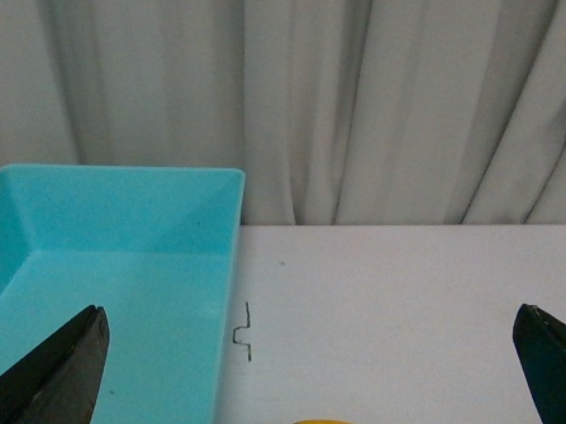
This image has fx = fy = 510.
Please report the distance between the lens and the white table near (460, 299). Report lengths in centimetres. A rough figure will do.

about 51 cm

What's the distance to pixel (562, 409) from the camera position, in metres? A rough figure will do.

about 0.09 m

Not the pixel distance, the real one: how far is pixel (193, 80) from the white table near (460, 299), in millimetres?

about 339 mm

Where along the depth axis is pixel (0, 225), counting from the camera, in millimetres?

about 475 mm

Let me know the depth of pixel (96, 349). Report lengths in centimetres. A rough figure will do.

about 9 cm

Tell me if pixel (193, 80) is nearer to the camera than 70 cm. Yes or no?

yes

